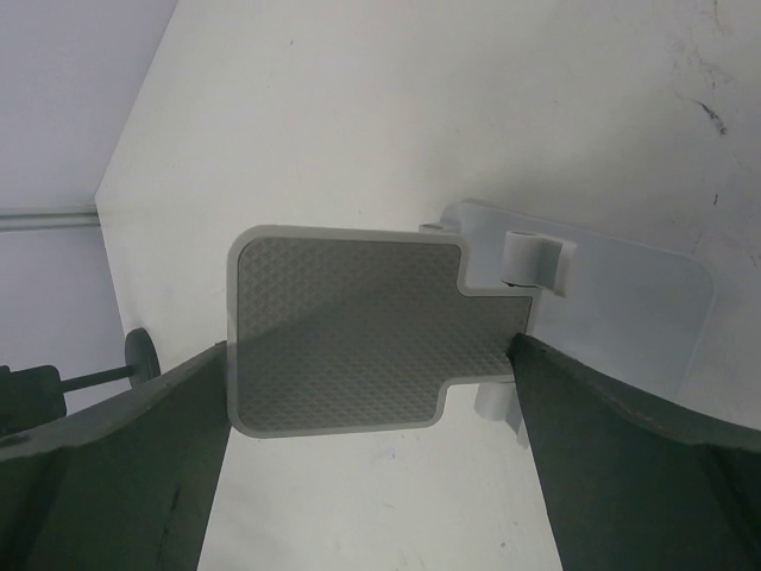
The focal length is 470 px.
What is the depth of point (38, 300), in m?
0.74
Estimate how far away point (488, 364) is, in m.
0.15
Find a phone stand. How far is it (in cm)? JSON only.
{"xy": [339, 333], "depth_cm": 13.5}
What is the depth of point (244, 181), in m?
0.37
